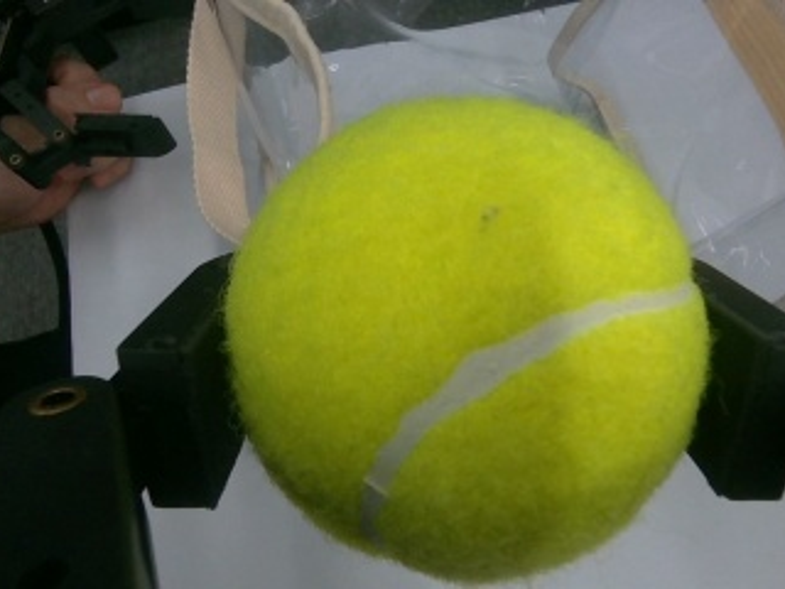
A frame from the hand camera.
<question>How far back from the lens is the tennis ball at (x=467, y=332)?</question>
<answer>I'd say 0.050 metres.</answer>
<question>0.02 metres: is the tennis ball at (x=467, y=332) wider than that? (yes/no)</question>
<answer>yes</answer>
